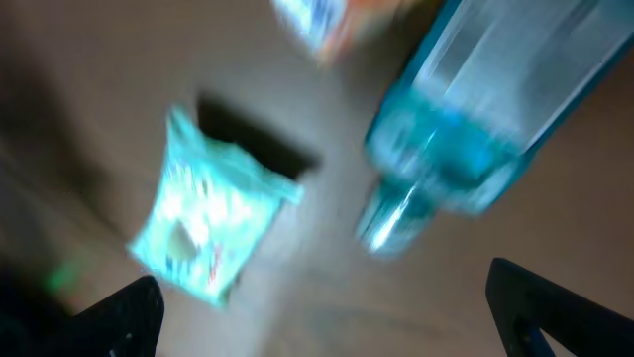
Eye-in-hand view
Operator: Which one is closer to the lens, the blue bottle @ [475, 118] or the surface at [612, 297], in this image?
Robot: the blue bottle @ [475, 118]
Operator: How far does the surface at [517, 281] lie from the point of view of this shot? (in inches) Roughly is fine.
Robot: 3 inches
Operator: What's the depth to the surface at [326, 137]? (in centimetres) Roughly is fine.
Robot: 19 centimetres
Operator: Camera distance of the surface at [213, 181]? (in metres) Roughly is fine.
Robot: 0.18 metres
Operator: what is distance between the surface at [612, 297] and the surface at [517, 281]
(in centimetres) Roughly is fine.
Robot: 17 centimetres
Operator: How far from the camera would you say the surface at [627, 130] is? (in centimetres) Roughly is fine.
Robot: 15 centimetres
